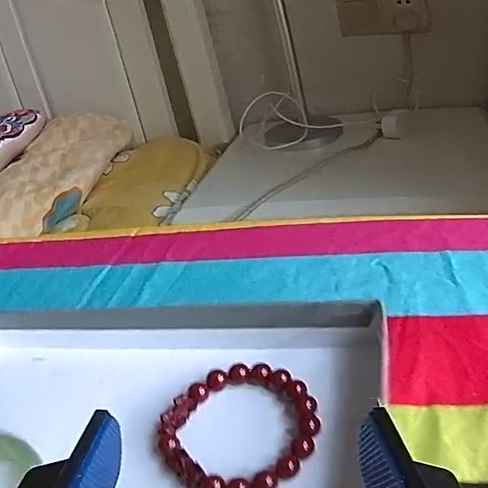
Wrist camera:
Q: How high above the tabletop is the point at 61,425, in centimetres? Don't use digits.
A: Zero centimetres
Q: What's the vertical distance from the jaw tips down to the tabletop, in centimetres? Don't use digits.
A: Nine centimetres
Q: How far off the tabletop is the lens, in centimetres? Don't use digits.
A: Twenty centimetres
